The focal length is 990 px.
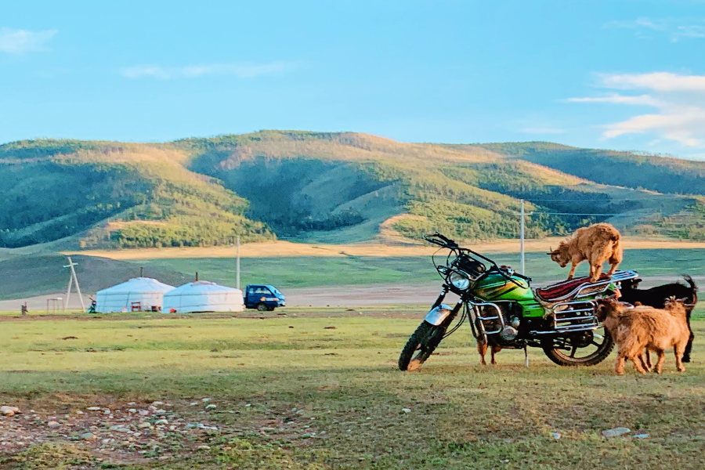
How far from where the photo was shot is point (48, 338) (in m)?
25.4

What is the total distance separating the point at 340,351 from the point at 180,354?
9.69ft

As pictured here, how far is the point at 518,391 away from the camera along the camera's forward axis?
10.1 meters

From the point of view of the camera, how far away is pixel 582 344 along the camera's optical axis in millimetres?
12797

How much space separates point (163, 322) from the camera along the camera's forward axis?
3762 centimetres

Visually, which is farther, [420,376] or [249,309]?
[249,309]

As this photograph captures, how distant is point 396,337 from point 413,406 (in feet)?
45.8

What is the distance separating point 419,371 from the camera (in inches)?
492

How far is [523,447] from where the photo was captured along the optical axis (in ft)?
25.7

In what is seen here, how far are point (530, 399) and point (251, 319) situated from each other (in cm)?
3002

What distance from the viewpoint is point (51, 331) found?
30.3 metres

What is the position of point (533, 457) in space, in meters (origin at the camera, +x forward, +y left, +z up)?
(7.57, -1.39, -1.70)

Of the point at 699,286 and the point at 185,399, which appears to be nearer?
the point at 185,399

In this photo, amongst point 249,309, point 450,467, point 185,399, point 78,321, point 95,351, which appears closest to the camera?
point 450,467

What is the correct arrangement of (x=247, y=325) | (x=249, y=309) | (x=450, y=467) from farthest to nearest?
(x=249, y=309) → (x=247, y=325) → (x=450, y=467)

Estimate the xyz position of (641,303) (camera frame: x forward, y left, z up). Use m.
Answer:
(13.60, -3.98, -0.95)

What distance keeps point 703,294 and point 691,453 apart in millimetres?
56673

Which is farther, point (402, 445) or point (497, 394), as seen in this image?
point (497, 394)

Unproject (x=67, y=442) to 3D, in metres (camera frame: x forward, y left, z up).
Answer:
(8.55, 2.47, -1.80)

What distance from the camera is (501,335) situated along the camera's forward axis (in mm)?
12547

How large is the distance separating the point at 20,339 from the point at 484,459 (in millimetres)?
19868

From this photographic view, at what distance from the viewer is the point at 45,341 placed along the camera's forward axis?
23766 mm

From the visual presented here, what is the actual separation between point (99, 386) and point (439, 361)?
524cm
